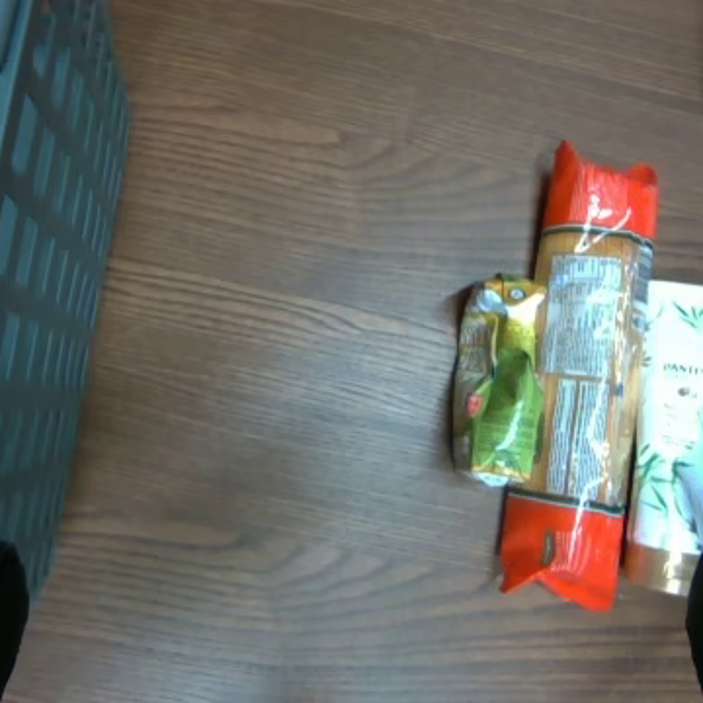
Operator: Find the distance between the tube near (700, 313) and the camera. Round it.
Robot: Looks like 0.44 metres.
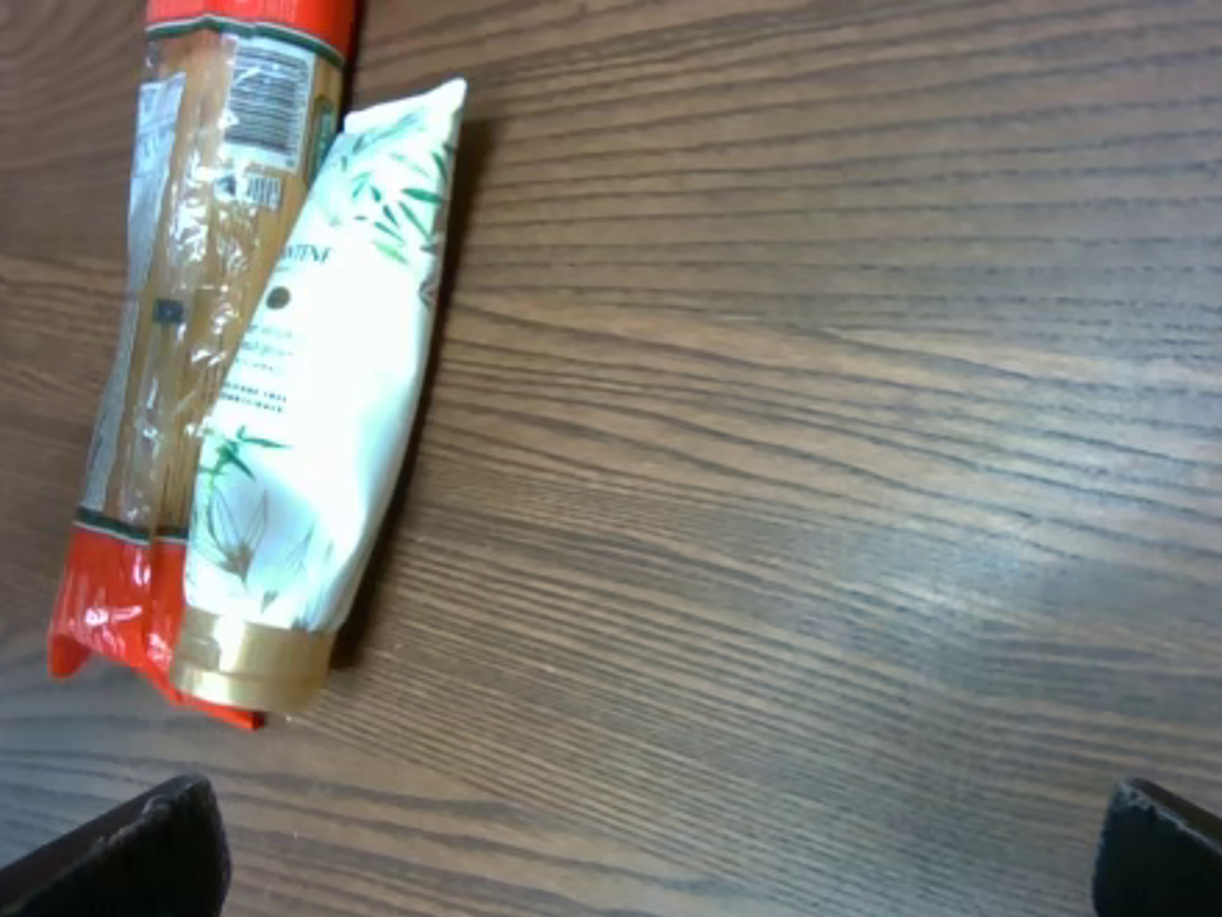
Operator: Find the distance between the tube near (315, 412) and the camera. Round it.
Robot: Looks like 0.29 metres.
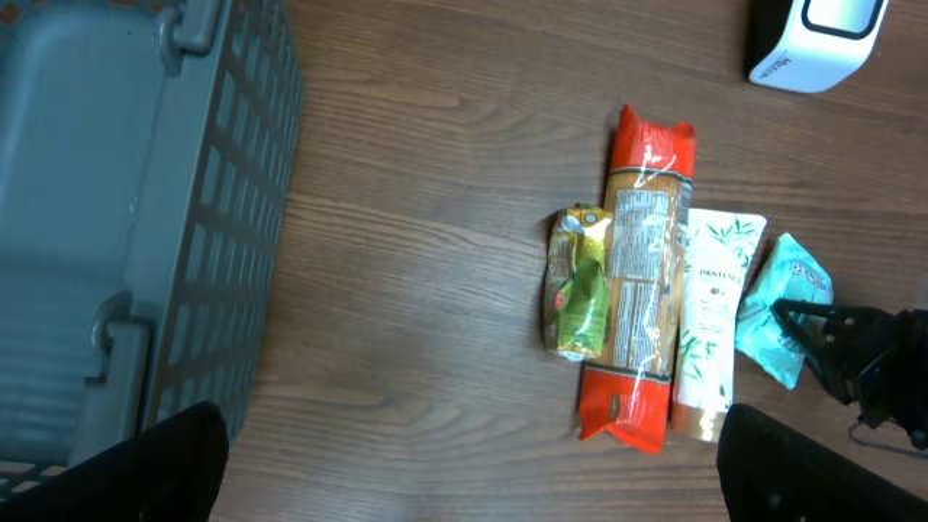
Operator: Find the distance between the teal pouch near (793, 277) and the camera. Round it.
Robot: Looks like 0.45 metres.
